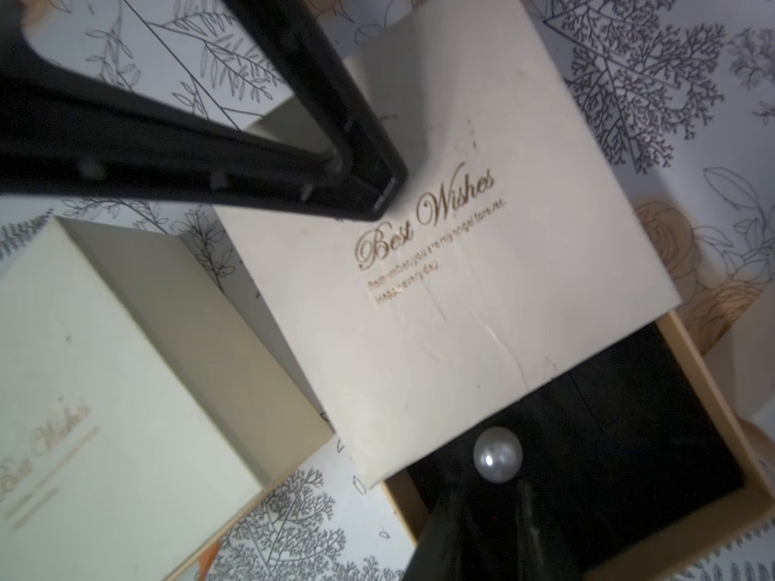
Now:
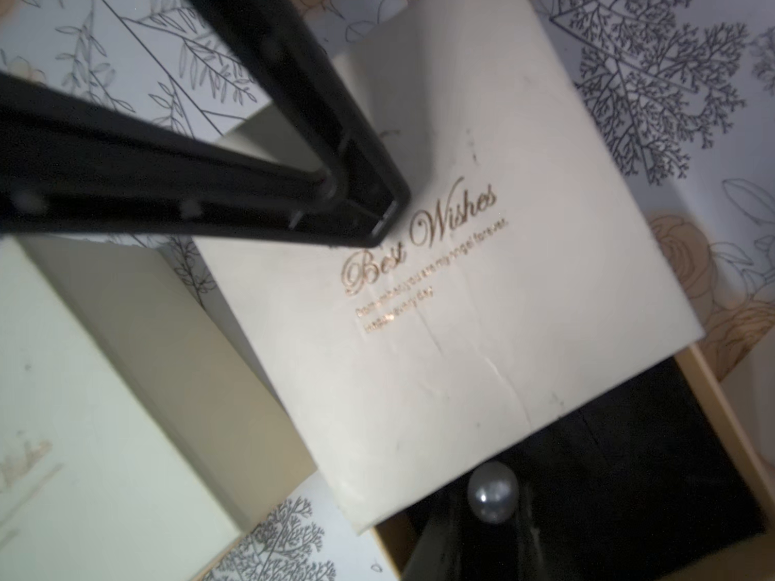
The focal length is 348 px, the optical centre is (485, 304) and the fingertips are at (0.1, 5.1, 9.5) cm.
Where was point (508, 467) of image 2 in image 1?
[511, 431]
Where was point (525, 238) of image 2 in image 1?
[522, 217]
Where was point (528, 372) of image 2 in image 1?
[523, 338]
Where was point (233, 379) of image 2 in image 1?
[251, 355]
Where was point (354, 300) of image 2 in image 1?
[366, 273]
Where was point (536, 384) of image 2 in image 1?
[531, 349]
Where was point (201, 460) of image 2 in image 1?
[225, 423]
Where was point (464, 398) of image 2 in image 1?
[465, 362]
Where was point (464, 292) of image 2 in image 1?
[466, 266]
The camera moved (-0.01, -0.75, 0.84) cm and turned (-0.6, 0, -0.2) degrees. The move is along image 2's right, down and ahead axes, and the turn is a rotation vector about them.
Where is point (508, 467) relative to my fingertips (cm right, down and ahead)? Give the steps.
Match in image 1: (511, 431)
Lens distortion: small
Without the rotation = (511, 431) rotated by (0.6, 0, 0.2) degrees = (510, 427)
Parallax in y = 427 - 467 = -40 px
Pixels from centre = 427 - 304 = 123 px
Depth = (focal length * move down - pixels from centre * move ahead) / parallax = (348 * (-0.75) - 123 * 0.84) / (-40) = (-261 - 103.32) / (-40) = -364.32 / (-40) = 9.1 cm
Right of the camera ≈ 0.6 cm
Down from the camera ≈ 4.0 cm
From the fingertips = (right, down, depth) - fingertips = (0.6, 4.0, 9.1) - (0.1, 5.1, 9.5) = (0.5, -1.1, -0.4) cm
Would closing now pinch that exact spot? maybe
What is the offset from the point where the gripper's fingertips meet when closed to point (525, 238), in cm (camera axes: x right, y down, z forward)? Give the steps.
Match in image 1: (522, 217)
Lens distortion: small
Without the rotation = (522, 217) rotated by (0.6, 0, 0.2) degrees = (522, 213)
Parallax in y = 213 - 238 = -25 px
Pixels from centre = 213 - 304 = -91 px
Depth = (focal length * move down - pixels from centre * move ahead) / parallax = (348 * (-0.75) - (-91) * 0.84) / (-25) = (-261 - (-76.44)) / (-25) = -184.56 / (-25) = 7.4 cm
Right of the camera = (x - centre x) * depth / focal length = (525 - 485) * 7.4 / 348 = 0.9 cm
Down from the camera = (y - centre y) * depth / focal length = (238 - 304) * 7.4 / 348 = -1.4 cm
From the fingertips = (right, down, depth) - fingertips = (0.9, -1.4, 7.4) - (0.1, 5.1, 9.5) = (0.8, -6.5, -2.1) cm
Would closing now pinch that exact spot? no
